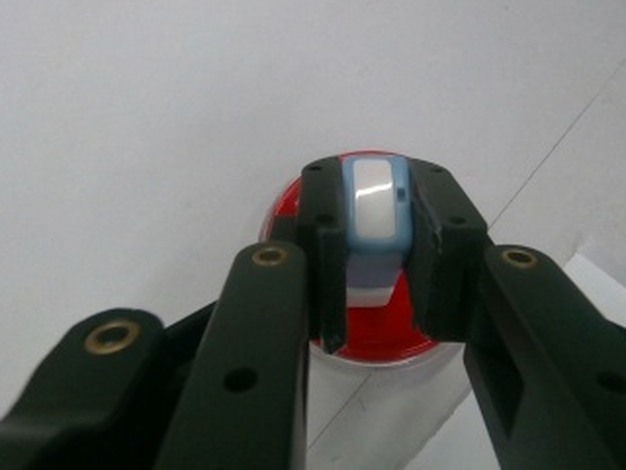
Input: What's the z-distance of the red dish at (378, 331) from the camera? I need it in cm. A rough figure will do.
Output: 13 cm
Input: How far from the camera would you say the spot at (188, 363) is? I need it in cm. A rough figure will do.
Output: 7 cm
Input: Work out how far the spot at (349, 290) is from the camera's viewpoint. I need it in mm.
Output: 119 mm
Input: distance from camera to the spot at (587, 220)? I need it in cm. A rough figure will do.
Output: 16 cm
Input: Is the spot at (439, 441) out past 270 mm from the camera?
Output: No
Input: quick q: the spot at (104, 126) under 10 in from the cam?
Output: Yes
